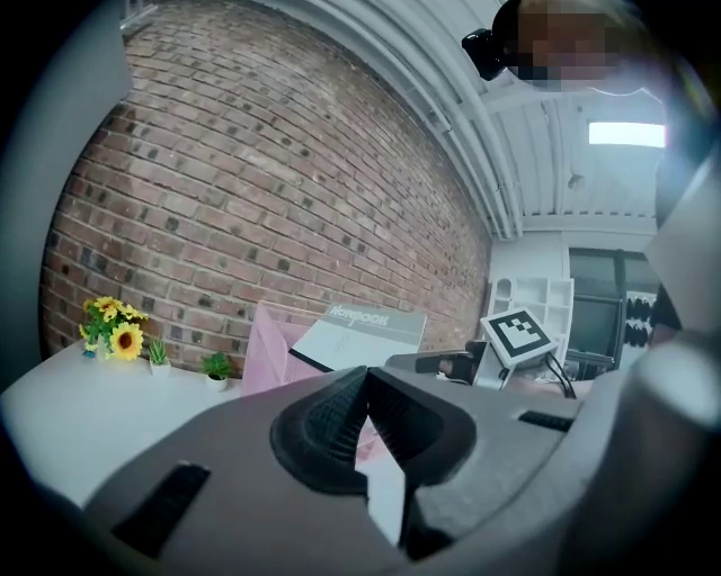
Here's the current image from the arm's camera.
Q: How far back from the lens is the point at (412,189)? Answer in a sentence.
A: From the viewpoint of this photo, the point at (412,189) is 0.887 m away.
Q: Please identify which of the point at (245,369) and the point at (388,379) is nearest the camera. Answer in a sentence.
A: Comparing the point at (245,369) and the point at (388,379), the smaller distance from the camera belongs to the point at (388,379).
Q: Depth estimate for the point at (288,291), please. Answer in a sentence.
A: The point at (288,291) has a depth from the camera of 0.537 m.
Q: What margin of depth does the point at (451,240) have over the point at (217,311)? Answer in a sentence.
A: From the camera, the point at (451,240) is more distant than the point at (217,311) by 0.821 m.
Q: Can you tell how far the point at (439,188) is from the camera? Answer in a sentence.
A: The camera sees the point at (439,188) at a depth of 1.080 m.
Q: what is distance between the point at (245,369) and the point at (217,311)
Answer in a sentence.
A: A straight line from the point at (245,369) to the point at (217,311) would be 0.188 m long.
